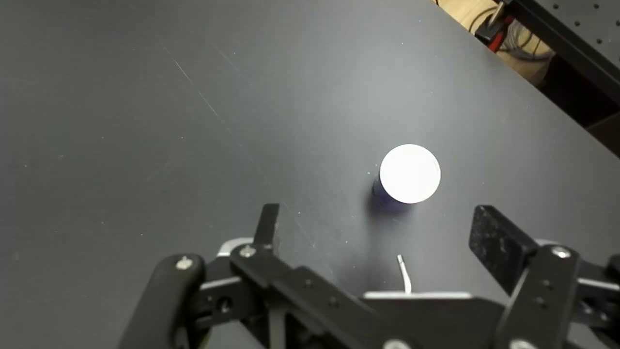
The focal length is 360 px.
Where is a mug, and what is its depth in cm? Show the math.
Location: (410, 173)
Opposite edges: (380, 166), (437, 188)
Apparent span = √((437 - 380)² + (188 - 166)²) = 61 px
True span ≈ 5.3 cm
Depth = focal length × true span / apparent span = 360 × 5.3 / 61 = 31.3 cm
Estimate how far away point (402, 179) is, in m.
0.315
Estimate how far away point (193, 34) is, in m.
0.486
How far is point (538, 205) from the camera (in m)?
0.399
